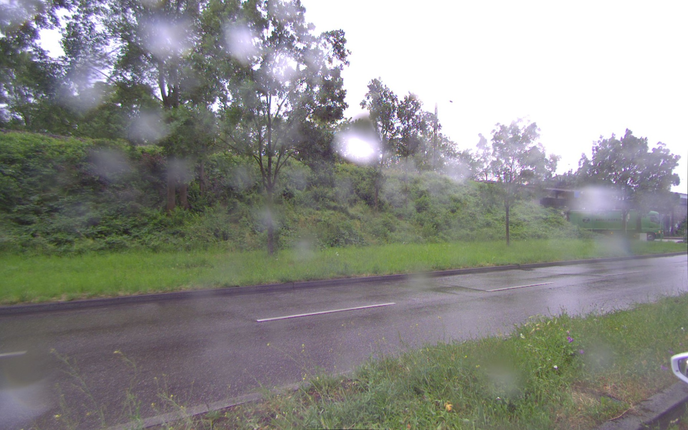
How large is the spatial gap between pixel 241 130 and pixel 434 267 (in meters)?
8.04

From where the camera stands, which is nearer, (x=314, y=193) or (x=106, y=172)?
(x=106, y=172)

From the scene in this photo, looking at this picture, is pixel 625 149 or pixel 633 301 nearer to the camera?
pixel 633 301

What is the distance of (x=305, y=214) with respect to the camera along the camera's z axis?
66.3 ft

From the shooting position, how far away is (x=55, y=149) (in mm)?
17705

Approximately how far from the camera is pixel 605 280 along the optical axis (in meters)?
10.0

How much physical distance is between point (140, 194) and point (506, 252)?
57.3 feet

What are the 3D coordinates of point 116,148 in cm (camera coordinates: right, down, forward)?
(-1235, -357, 1895)

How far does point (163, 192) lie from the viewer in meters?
18.2

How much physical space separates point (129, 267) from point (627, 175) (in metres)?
36.3

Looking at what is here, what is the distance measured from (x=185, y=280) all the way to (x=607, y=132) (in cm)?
3289

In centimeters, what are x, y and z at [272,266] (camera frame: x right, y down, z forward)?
(-239, 153, 1142)

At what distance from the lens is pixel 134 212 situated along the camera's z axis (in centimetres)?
1584

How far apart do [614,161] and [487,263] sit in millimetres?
21881

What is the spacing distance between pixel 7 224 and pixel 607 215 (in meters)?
56.6

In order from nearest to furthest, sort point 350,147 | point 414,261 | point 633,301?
point 633,301
point 414,261
point 350,147

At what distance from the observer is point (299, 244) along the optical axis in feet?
53.9

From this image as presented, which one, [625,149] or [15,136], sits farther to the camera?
[625,149]

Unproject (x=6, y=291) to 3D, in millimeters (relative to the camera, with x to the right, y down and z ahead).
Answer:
(-6806, 1423, 7067)

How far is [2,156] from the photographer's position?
16.6 metres

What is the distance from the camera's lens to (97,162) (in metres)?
18.2

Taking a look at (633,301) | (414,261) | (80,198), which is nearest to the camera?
(633,301)

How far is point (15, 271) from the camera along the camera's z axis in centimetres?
894
